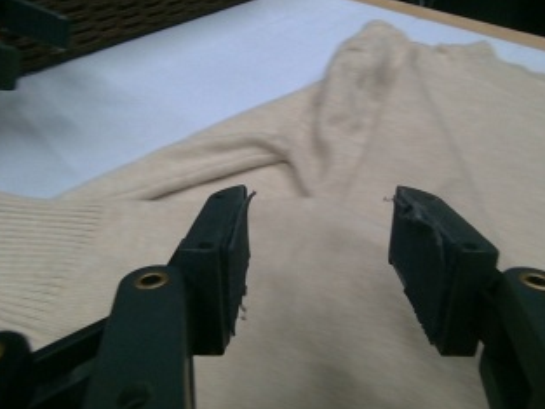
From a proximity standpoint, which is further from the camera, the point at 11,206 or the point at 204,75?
the point at 204,75

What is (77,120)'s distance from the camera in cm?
30.3

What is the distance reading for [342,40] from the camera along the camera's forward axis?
15.74 inches

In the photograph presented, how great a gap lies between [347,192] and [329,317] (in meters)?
0.085

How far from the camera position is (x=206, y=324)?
3.07 inches

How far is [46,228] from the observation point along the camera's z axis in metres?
0.209

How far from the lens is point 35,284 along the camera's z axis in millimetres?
186

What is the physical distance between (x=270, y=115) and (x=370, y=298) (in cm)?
15.9

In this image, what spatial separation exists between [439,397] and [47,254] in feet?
0.635

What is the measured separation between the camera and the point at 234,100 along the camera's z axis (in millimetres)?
318

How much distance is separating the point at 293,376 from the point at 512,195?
0.174 meters

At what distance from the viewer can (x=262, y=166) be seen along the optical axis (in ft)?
0.816

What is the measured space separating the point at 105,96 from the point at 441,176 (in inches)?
10.87

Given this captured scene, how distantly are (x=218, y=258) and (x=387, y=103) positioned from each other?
246mm

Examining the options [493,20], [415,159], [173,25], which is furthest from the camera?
[493,20]

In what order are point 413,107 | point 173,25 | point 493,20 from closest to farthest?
point 413,107
point 173,25
point 493,20

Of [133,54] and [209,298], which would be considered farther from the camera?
[133,54]

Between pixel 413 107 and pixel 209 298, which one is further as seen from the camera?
pixel 413 107

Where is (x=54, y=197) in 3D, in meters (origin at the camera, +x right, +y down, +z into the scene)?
(-0.131, -0.004, 0.233)

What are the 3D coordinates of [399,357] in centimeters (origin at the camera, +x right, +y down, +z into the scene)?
(5.3, 6.4, 15.5)

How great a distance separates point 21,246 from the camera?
20.1 centimetres

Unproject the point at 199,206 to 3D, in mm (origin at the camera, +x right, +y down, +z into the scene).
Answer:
(-42, 1, 221)

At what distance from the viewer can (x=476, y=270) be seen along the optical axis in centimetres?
7.2
